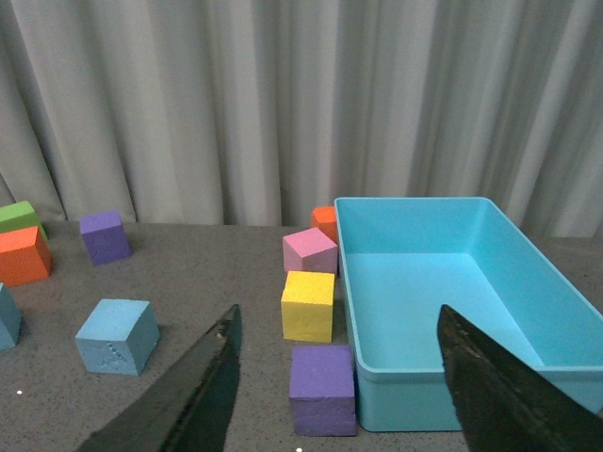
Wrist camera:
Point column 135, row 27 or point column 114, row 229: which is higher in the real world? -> point column 135, row 27
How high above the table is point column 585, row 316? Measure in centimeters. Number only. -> 9.4
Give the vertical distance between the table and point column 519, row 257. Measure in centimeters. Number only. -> 7.9
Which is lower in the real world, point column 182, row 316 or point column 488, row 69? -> point column 182, row 316
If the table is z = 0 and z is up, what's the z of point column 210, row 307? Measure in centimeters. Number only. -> 0.0
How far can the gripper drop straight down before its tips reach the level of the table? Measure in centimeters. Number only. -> 28.6
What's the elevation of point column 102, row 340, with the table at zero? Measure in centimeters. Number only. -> 5.9
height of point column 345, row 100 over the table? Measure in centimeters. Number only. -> 22.7
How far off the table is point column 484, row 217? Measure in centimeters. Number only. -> 7.6
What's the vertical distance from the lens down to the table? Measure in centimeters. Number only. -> 35.6
